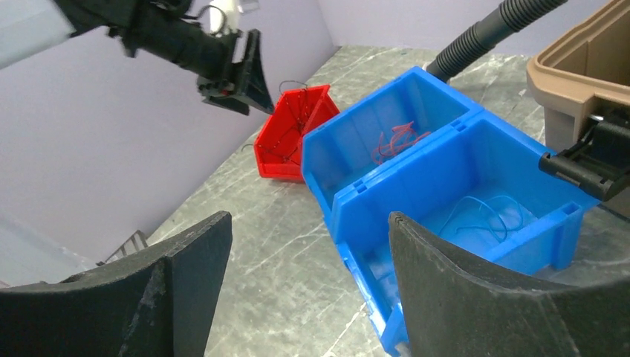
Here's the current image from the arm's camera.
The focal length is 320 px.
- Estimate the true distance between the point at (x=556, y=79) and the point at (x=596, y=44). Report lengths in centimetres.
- Close to 8.4 cm.
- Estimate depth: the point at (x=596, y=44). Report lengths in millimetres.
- Around 309 mm.
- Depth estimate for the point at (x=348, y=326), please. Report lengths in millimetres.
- 400 mm, roughly.
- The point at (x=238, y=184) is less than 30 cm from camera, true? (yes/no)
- no
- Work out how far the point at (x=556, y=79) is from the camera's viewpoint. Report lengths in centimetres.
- It's 27.6 cm away.
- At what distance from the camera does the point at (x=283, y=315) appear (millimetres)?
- About 448 mm.
